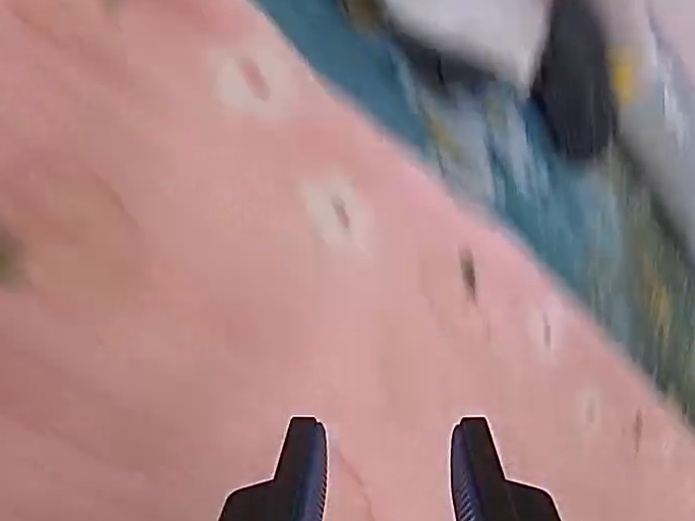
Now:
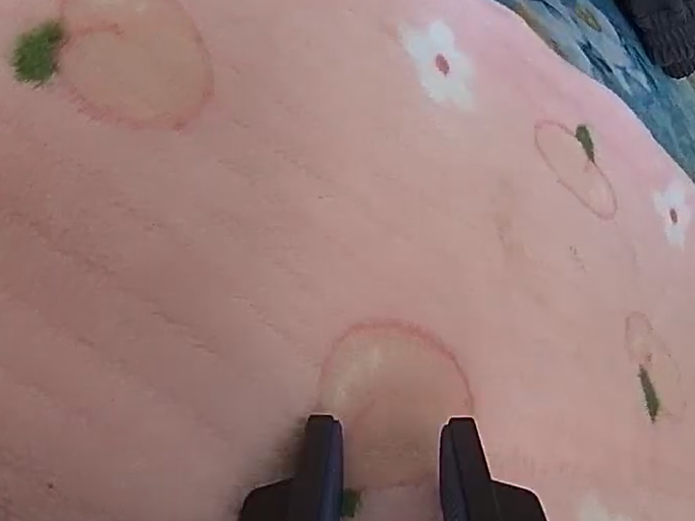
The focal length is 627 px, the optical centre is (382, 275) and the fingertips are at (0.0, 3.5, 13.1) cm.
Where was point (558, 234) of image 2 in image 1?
[432, 363]
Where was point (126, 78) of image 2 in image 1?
[68, 265]
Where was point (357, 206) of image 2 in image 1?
[259, 362]
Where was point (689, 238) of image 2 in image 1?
[561, 347]
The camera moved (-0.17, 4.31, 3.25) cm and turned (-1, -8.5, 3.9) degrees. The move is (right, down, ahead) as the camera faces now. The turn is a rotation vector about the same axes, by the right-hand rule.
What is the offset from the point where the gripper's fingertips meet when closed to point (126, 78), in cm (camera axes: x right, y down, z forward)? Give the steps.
Match in image 1: (68, 265)
Lens distortion: too large to triangulate
Estimated depth: about 11.9 cm
Right of the camera: about -5.4 cm
Down from the camera: about -4.1 cm
From the fingertips = (right, down, depth) - fingertips = (-5.4, -4.1, 11.9) - (0.0, 3.5, 13.1) = (-5.4, -7.6, -1.2) cm
Is that point where the fingertips would close? no
